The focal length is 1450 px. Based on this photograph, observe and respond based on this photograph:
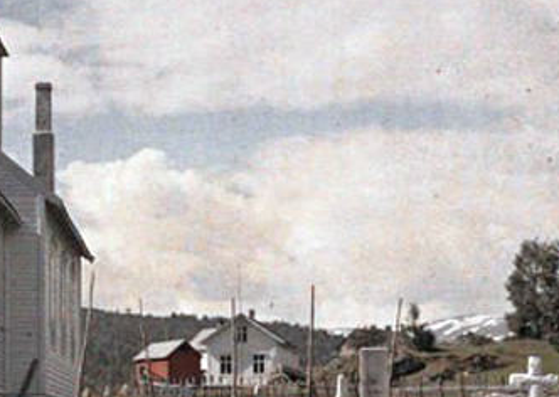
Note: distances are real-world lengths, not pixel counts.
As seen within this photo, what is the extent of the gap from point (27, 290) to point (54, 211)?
1.98 metres

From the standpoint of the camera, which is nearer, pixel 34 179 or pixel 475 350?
pixel 34 179

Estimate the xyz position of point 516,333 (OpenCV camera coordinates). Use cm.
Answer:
(753, 432, 4633)

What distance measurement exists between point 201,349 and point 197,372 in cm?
277

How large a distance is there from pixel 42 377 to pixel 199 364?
35.6 meters

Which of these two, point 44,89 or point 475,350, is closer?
point 44,89

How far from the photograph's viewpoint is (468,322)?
180ft

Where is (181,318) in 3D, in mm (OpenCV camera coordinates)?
(-5193, 6347, 76038)

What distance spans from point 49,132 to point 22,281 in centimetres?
342

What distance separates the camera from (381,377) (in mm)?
10524

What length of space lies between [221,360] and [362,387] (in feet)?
187

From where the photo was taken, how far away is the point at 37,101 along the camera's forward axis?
3087cm

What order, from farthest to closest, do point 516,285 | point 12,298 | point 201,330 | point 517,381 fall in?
point 201,330 > point 516,285 > point 12,298 > point 517,381

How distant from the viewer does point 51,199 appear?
29.2m

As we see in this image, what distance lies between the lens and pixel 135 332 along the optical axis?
57988 mm

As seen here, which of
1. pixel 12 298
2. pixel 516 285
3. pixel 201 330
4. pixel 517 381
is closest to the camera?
pixel 517 381

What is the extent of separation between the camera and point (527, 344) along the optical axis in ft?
160

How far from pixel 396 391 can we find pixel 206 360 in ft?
100

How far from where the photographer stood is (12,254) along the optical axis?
94.4ft

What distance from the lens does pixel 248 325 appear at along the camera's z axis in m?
65.8

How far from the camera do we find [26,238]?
94.7 feet

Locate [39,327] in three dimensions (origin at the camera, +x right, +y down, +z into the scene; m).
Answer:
(-4.86, 2.61, 29.10)

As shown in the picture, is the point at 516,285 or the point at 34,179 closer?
the point at 34,179
